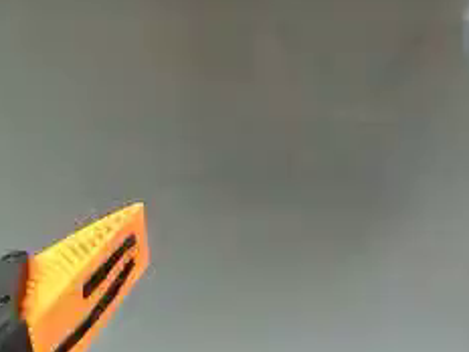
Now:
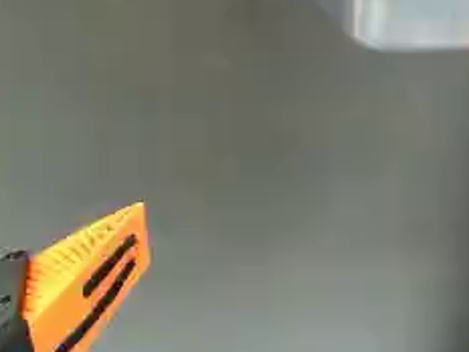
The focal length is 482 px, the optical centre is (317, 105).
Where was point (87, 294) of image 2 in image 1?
on the gripper
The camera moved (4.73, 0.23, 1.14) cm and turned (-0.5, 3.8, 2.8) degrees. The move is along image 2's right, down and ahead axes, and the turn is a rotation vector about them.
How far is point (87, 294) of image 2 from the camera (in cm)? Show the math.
In image 1: it moves with the camera, so can't triangulate
Depth ≈ 14.5 cm
